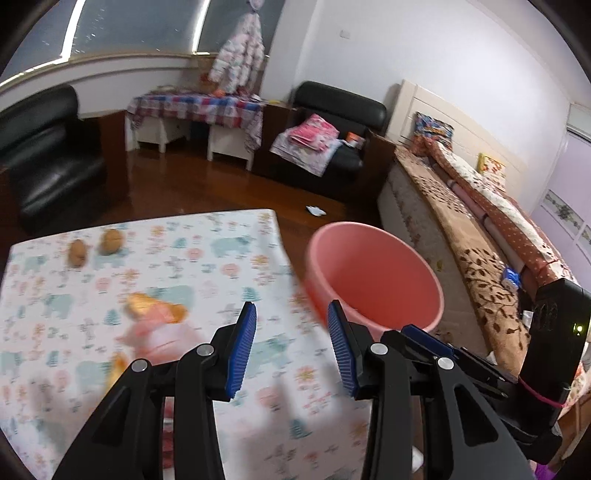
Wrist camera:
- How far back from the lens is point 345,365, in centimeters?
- About 8.0 cm.
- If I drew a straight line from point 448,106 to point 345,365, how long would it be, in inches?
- About 89.7 in.
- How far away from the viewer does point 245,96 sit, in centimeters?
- About 150.2 cm.
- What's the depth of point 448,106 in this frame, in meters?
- About 1.359 m.
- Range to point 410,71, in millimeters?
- About 1356 mm.
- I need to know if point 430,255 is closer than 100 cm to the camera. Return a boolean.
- True
